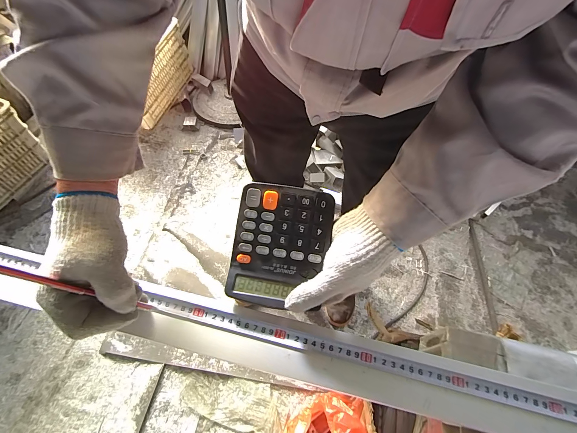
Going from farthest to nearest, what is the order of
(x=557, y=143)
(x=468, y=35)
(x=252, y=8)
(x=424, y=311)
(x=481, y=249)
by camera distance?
(x=481, y=249) > (x=424, y=311) > (x=252, y=8) > (x=557, y=143) > (x=468, y=35)

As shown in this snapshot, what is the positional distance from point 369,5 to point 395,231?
0.194 m

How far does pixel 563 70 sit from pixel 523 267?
119.0cm

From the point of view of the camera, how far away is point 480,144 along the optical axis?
23.9 cm

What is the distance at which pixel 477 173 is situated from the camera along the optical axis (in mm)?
249

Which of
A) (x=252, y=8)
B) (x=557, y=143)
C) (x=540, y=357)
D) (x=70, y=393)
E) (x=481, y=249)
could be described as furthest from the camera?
(x=481, y=249)

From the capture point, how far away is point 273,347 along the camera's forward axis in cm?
31.6

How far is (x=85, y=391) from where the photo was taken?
2.640 ft

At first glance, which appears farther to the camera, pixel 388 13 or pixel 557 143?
pixel 557 143

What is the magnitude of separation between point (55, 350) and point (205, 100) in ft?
4.118

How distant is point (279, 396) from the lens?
833 mm

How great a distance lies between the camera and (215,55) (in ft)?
5.116

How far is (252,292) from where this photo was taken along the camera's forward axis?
0.332m

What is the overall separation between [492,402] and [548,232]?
51.84 inches

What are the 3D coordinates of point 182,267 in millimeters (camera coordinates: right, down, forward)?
(-399, 190, 1020)

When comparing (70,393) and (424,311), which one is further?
(424,311)

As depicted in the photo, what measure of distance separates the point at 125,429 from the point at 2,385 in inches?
15.92

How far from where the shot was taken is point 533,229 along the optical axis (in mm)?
1241

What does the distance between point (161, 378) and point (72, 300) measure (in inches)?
28.90

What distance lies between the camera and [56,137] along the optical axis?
0.254 m

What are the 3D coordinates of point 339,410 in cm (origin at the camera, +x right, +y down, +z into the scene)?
(12.5, 48.2, 68.4)

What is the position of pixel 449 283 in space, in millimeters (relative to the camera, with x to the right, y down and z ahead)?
(612, 257, 1059)

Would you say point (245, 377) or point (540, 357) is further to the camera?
point (245, 377)
